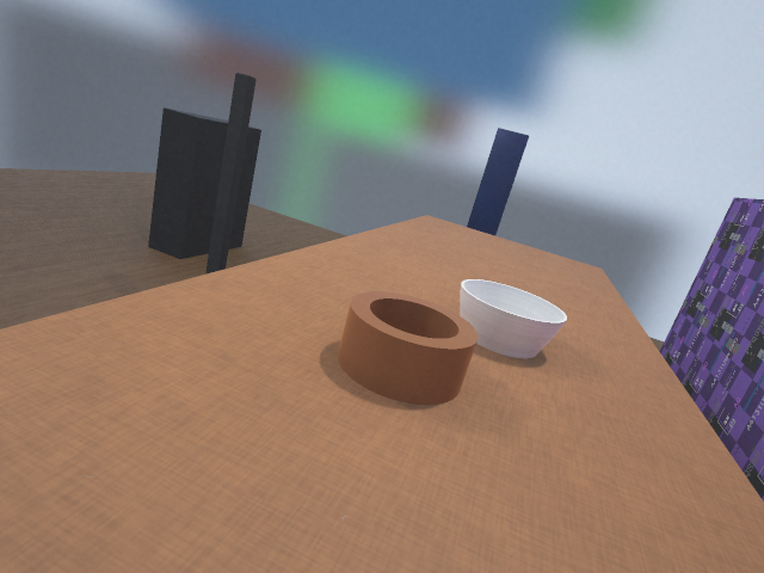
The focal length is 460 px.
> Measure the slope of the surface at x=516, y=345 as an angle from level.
About 70°
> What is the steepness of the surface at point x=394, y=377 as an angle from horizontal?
About 90°
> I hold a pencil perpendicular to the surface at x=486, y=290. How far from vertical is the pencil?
About 76°
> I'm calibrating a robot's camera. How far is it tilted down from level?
About 17°
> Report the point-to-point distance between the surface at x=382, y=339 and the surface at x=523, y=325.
About 7 inches
